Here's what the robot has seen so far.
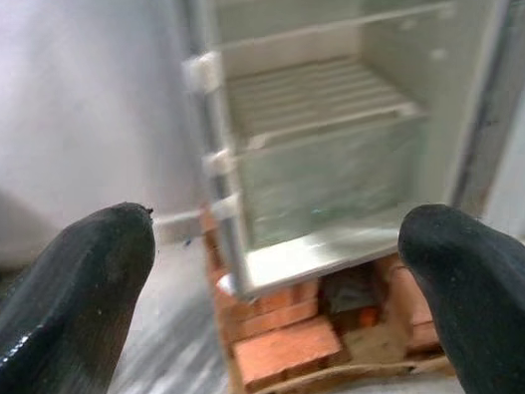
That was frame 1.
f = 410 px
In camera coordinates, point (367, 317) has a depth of 91.7cm.
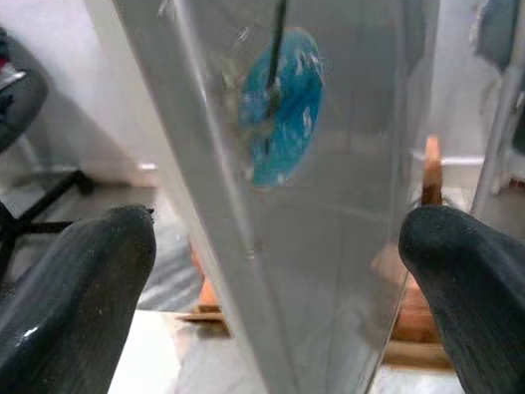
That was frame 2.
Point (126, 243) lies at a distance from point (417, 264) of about 6.5cm.
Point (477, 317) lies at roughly 7.3cm from the camera.
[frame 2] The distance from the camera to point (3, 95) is 98.9cm.
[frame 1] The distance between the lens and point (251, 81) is 84.2cm.
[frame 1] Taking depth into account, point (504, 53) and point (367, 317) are 59.5cm apart.
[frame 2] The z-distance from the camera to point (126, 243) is 8.2cm.
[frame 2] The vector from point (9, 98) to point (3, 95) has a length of 1.6cm.
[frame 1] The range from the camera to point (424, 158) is 78.6cm.
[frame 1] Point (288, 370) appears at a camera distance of 79.6cm.
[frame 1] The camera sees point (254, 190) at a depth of 72.7cm.
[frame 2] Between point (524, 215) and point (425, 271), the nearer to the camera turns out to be point (425, 271).
